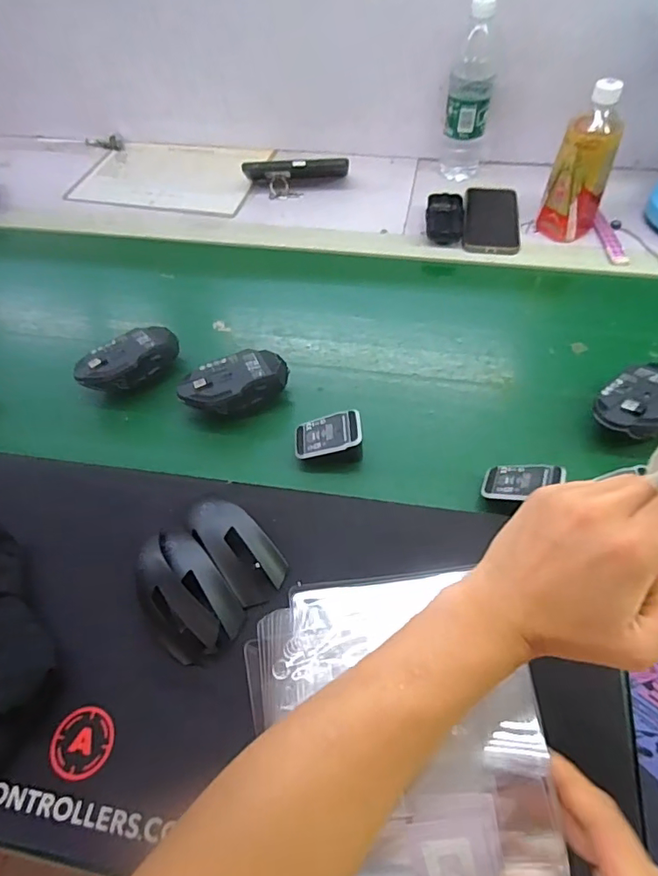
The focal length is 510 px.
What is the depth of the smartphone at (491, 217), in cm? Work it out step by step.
Edges: (491, 188), (491, 254)
True size across the view ≈ 9.6 cm
Size in the image = 254 - 188 = 66 px
Depth = focal length · true size / size in the image = 510 · 9.6 / 66 = 74.2 cm
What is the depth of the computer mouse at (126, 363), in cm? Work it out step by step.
Edges: (82, 385), (176, 336)
True size across the view ≈ 12.3 cm
Size in the image = √((176 - 82)² + (385 - 336)²) = 106 px
Depth = focal length · true size / size in the image = 510 · 12.3 / 106 = 59.2 cm
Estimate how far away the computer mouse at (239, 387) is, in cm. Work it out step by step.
Edges: (180, 400), (286, 363)
True size across the view ≈ 12.4 cm
Size in the image = √((286 - 180)² + (400 - 363)²) = 112 px
Depth = focal length · true size / size in the image = 510 · 12.4 / 112 = 56.5 cm
